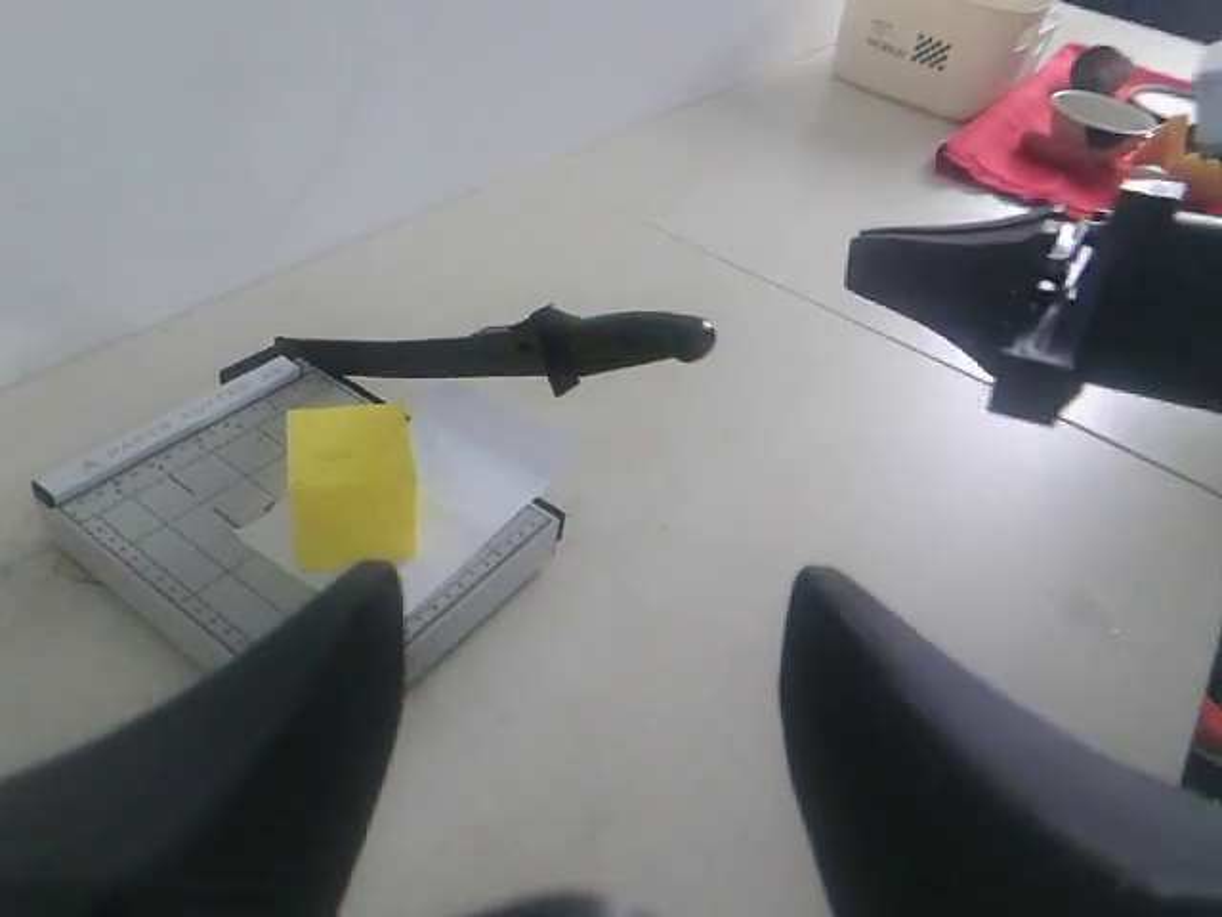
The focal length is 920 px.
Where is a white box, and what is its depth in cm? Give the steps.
Pixel: (944, 48)
Edges: (833, 61), (1035, 61)
Apparent size = 1035 - 833 = 202 px
Real size: about 26.8 cm
Depth = focal length * real size / apparent size = 920 * 26.8 / 202 = 122.1 cm
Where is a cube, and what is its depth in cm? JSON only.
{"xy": [352, 486], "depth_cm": 45.5}
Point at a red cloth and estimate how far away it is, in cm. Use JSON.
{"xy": [1043, 172], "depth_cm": 110.8}
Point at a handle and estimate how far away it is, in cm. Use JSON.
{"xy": [640, 341], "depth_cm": 43.6}
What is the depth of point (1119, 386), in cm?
30.6
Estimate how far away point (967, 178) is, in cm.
107.3
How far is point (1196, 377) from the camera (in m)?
0.29
